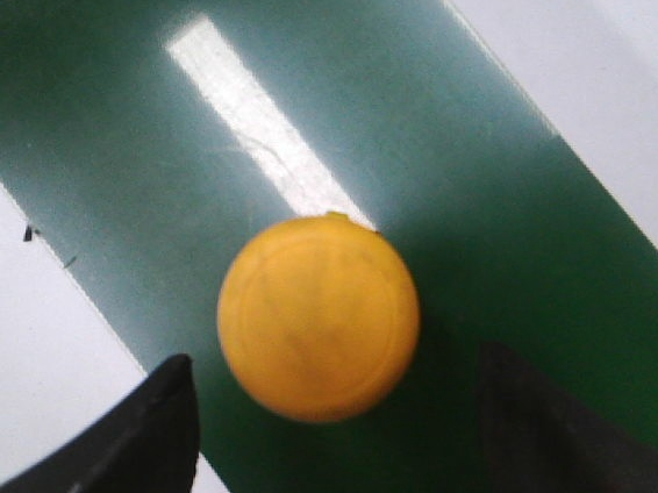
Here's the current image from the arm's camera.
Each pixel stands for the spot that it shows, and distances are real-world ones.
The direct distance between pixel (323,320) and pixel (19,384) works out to 19.1 cm.
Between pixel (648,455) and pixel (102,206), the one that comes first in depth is pixel (648,455).
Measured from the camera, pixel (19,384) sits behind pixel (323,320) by 12.7 cm.
